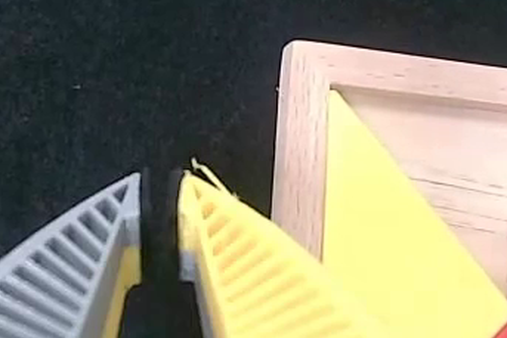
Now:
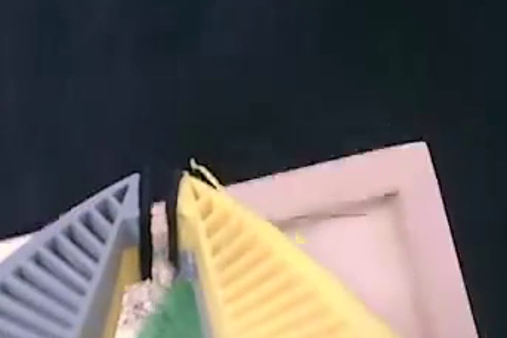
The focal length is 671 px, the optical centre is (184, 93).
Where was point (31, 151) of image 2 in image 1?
[389, 4]
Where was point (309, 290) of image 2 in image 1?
on the gripper
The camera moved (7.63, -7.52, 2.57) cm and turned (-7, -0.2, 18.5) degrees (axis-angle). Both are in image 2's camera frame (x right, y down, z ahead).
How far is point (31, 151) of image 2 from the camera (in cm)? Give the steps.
Same point in image 1: (389, 4)
Lens distortion: small
Without the rotation = (389, 4) rotated by (7, 0.2, -18.5) degrees = (344, -143)
Disparity in x = 344 - 31 = 313 px
Pixels from centre = 344 - 184 = 160 px
Depth = (focal length * move right - pixels from centre * move ahead) / disparity = (671 * 7.63 - 160 * 2.57) / 313 = (5119.73 - 411.2) / 313 = 4708.53 / 313 = 15.0 cm
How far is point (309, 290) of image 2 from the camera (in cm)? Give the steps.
Same point in image 1: it moves with the camera, so can't triangulate
Depth by eye: about 9.9 cm
